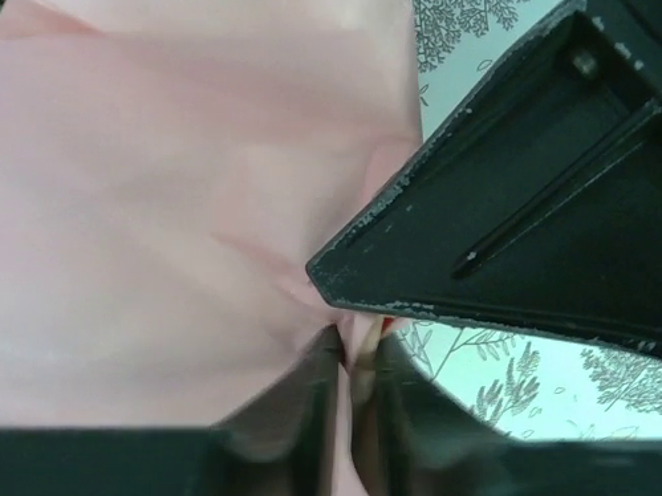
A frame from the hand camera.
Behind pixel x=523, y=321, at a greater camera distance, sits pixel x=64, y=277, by 0.094 m.
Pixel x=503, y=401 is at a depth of 0.226 m.
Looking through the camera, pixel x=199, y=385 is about 0.200 m away.
